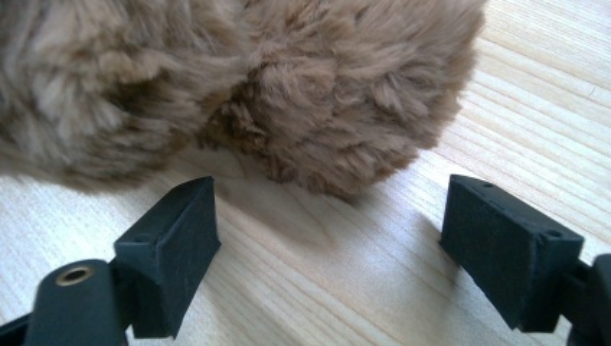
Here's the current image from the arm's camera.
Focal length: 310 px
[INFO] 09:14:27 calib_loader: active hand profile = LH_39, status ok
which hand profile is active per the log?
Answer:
The active hand profile is LH_39.
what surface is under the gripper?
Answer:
Light wood-grain surface
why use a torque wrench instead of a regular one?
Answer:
It lets you tighten a fastener to a set torque, so it's neither too loose nor over-tightened.
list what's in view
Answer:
Brown furry plush-like object, two black gripper fingers
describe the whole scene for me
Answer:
A fluffy brown object, probably a plush toy, fills the upper left and runs out of frame. Two black gripper fingers are open in the foreground, with nothing held between them. Everything is over a pale wood-grain surface.
Which one is more in the foreground, pixel (x=470, y=105) or the brown fur seen at (x=288, y=94)?
Answer:
the brown fur seen at (x=288, y=94)
